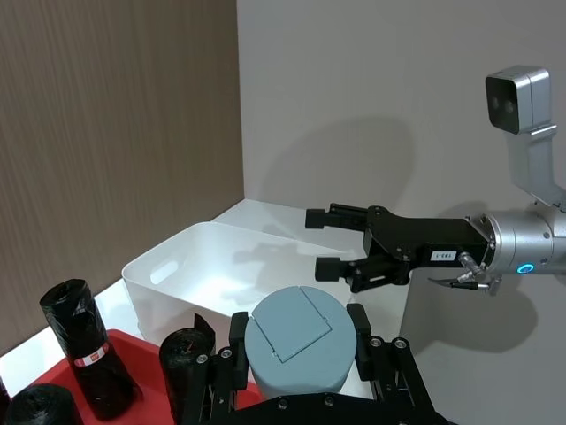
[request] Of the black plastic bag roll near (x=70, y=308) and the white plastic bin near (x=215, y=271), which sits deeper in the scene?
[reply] white plastic bin
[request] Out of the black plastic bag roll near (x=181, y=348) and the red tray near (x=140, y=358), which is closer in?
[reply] black plastic bag roll
